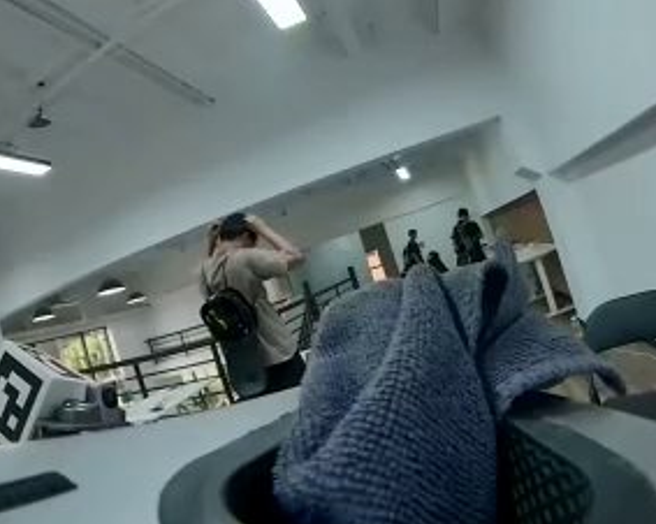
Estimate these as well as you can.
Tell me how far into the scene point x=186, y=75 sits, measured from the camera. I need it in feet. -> Approx. 10.1 ft.
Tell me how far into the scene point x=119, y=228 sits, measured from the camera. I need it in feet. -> Approx. 13.3 ft.
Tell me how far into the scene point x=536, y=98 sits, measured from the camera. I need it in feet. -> Approx. 7.3 ft.
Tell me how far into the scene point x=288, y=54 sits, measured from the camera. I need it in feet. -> Approx. 10.4 ft.
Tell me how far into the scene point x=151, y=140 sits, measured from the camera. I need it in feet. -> Approx. 12.7 ft.
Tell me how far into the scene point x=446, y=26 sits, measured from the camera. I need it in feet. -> Approx. 9.3 ft.
